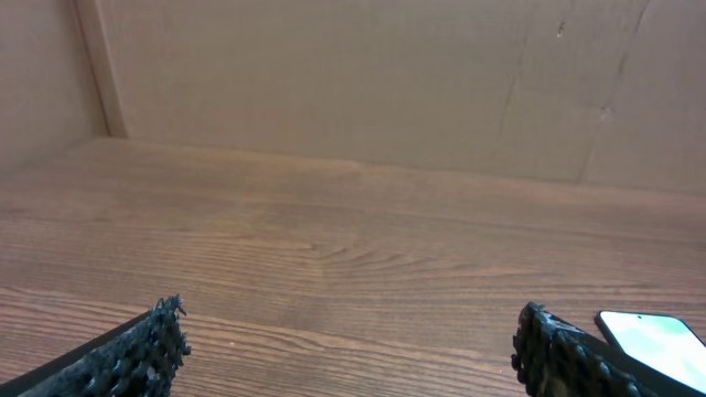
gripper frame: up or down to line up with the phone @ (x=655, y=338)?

Move the gripper down.

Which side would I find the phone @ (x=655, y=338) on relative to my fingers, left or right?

Should be right.

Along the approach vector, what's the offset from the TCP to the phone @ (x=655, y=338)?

I'd say 0.149 meters.

